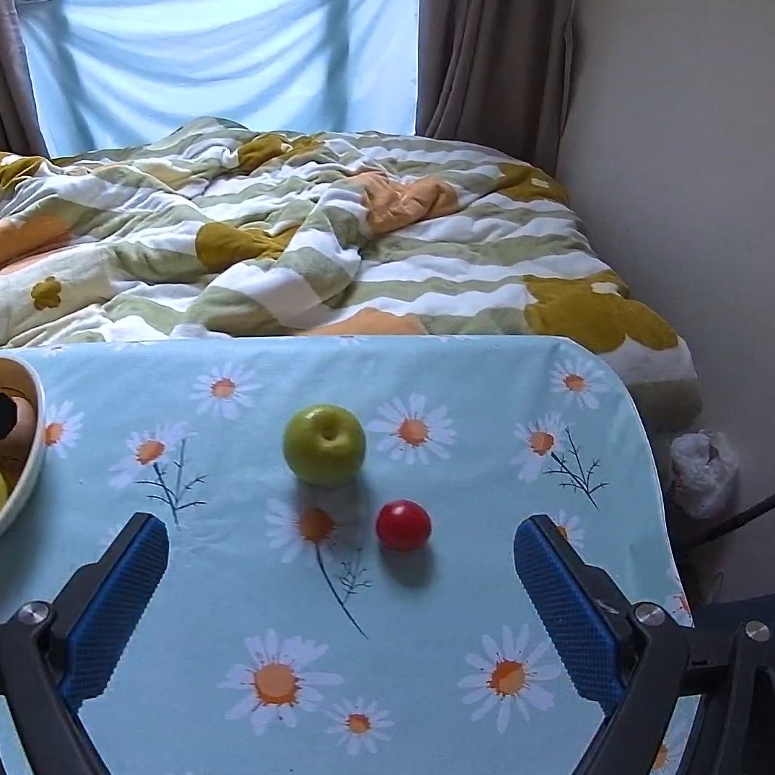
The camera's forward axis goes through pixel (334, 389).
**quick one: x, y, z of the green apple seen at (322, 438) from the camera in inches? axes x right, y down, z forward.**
-0.3, 0.9, 10.2

